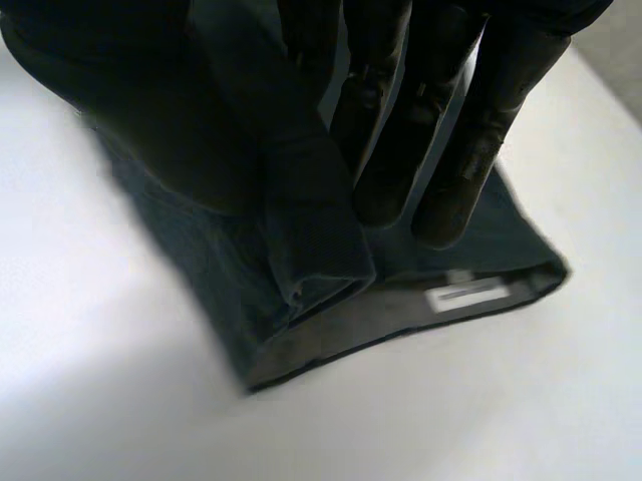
The estimated depth of the spot at (579,42) from the camera is 65 centimetres.
In this image, the depth of the spot at (586,121) is roughly 55 centimetres.
The vector from the spot at (611,22) to the spot at (635,128) has a length of 17 centimetres.
Between the spot at (614,134) and the spot at (579,42), the distance is 19 centimetres.
The spot at (614,134) sits 56 centimetres from the camera.
